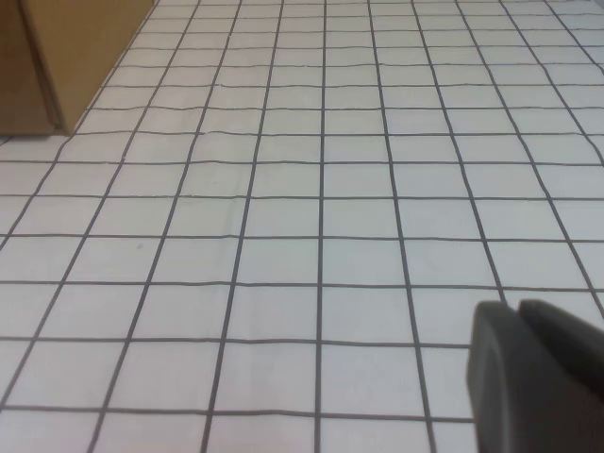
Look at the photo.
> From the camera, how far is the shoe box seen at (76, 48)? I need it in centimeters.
Somewhere near 43.5 cm.
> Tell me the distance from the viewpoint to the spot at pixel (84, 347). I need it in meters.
I'd estimate 0.283 m.
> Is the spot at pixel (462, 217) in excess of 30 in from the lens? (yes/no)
no
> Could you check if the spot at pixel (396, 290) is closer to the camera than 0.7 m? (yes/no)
yes
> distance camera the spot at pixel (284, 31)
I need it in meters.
That's 0.585 m.
